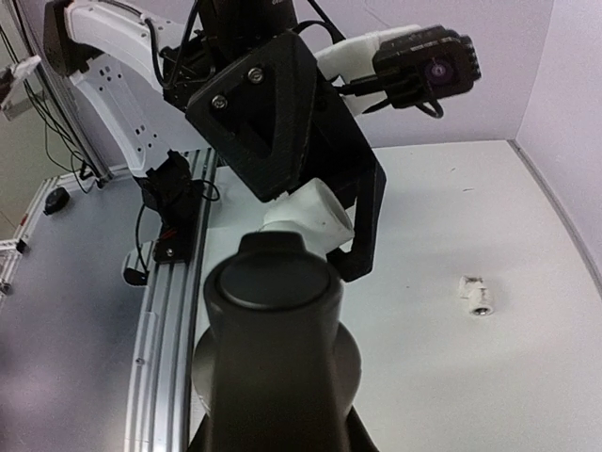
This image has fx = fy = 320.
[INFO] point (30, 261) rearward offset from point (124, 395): 19.2cm.
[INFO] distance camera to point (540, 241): 48.2cm.
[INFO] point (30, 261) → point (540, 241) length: 108.3cm.
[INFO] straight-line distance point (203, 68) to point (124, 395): 44.8cm.
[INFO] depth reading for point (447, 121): 65.3cm.
